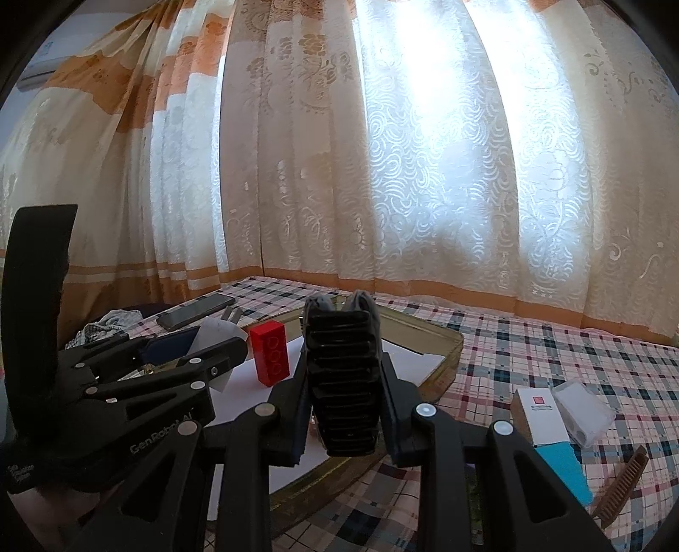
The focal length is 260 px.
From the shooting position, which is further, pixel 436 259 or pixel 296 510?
pixel 436 259

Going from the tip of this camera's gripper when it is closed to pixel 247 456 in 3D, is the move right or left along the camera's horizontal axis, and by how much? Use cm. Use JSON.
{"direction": "left", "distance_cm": 2.6}

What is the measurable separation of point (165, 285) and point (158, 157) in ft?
1.744

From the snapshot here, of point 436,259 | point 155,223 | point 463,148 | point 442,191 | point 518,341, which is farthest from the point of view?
point 155,223

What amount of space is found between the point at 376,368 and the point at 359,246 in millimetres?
436

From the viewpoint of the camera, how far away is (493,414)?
0.661 ft

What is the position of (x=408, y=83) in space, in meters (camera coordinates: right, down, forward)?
(0.121, -0.383, 0.352)

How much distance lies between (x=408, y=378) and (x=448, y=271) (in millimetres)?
264

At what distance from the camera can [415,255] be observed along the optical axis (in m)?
0.480

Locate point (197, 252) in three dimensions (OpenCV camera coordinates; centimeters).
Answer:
(-44.6, -12.4, 71.0)

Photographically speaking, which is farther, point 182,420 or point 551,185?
point 551,185

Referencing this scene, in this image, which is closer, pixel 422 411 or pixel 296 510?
pixel 422 411

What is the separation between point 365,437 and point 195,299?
0.536 m

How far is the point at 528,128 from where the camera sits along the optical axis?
0.275m

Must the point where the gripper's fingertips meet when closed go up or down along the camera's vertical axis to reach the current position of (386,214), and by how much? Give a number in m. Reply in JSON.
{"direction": "up", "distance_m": 0.176}

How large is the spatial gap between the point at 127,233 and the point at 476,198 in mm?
1357

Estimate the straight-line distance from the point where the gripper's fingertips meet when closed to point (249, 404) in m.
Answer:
0.149

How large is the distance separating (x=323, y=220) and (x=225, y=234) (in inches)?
11.53

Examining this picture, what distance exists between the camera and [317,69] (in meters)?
0.409

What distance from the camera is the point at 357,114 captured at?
1.310 feet

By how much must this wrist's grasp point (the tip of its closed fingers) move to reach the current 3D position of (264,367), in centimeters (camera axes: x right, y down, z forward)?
(-8.0, 3.9, 11.7)

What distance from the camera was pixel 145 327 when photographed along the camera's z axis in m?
0.380

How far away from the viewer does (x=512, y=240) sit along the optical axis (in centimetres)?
35.7

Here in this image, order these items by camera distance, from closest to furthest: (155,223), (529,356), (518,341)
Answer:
(529,356), (518,341), (155,223)

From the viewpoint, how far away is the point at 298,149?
0.493 m

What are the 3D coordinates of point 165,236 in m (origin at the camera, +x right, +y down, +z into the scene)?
(-0.691, -0.220, 0.830)

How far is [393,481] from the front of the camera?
151mm
